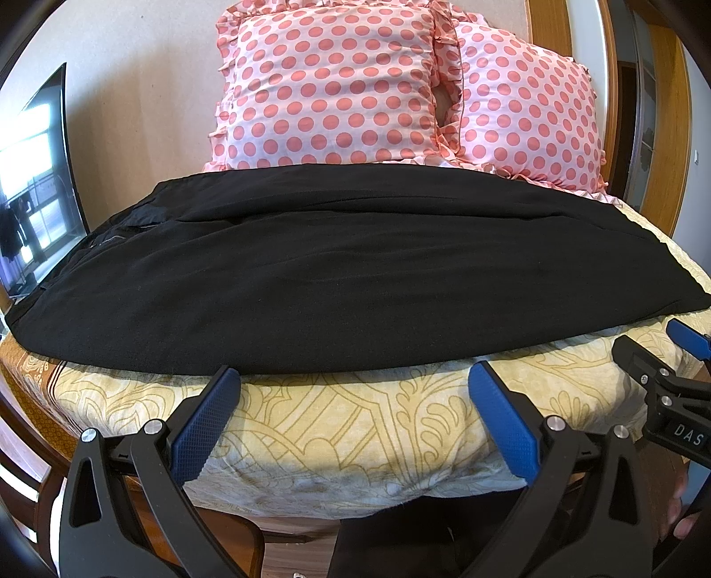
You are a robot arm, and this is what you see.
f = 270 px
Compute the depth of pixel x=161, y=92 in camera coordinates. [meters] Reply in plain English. In camera coordinates, pixel x=161, y=92 has a depth of 0.429 meters.
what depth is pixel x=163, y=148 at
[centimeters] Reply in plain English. Pixel x=163, y=148 has a depth from the camera of 52.1 centimeters.
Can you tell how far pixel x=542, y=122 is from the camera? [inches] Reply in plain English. The depth of pixel x=542, y=122 is 14.5 inches.
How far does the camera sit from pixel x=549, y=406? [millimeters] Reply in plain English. The z-distance from the camera to pixel x=549, y=406 is 92 millimeters.
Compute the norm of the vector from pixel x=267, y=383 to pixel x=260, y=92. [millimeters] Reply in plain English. The vector from pixel x=267, y=383 to pixel x=260, y=92 has a length of 513 millimeters.
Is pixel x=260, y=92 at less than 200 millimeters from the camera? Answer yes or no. no
